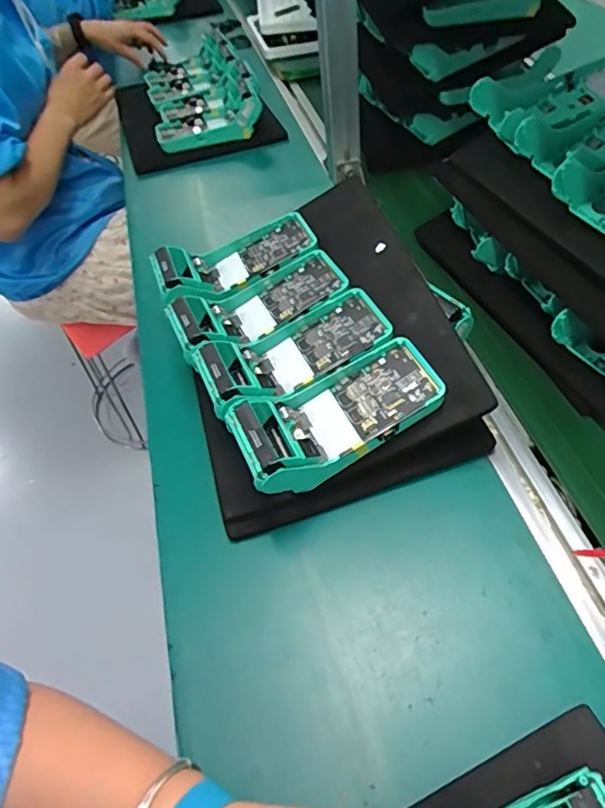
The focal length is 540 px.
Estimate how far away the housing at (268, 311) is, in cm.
54.7
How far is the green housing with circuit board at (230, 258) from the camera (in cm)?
59.4
